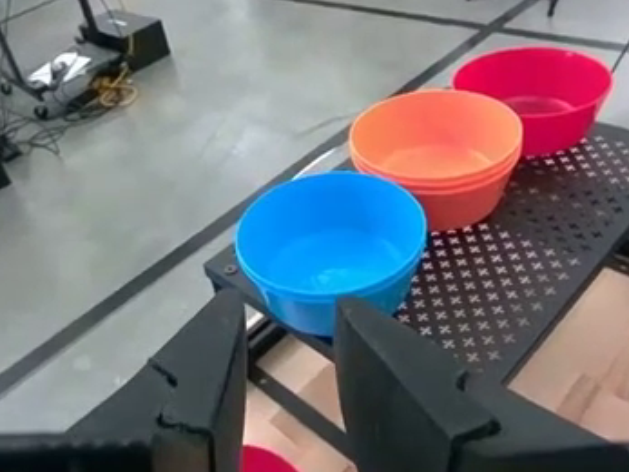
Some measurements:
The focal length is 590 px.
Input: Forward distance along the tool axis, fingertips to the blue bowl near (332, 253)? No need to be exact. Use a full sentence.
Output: The approach-axis offset between the TCP and the blue bowl is 28 centimeters.
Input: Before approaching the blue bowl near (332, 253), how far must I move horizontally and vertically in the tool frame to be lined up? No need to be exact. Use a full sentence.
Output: The sideways and vertical offset from the gripper's axis to the blue bowl near (332, 253) is 5 centimeters to the right and 11 centimeters down.
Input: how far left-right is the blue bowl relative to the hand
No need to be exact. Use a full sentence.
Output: The lateral offset of the blue bowl from the gripper fingertips is 5 centimeters to the right.
